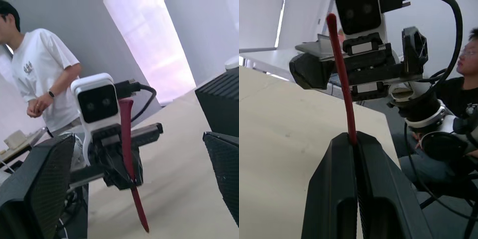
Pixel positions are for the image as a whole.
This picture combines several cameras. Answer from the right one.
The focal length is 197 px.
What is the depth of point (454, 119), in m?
0.342
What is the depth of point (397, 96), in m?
0.289
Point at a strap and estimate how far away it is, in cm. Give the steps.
Location: (342, 74)
Endpoints: (330, 13), (355, 143)
Size in the image = √((355 - 330)² + (143 - 13)²) = 132 px
Physical size ≈ 5.0 cm
Depth = focal length × physical size / size in the image = 197 × 5.0 / 132 = 7.5 cm
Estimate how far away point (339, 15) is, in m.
0.181
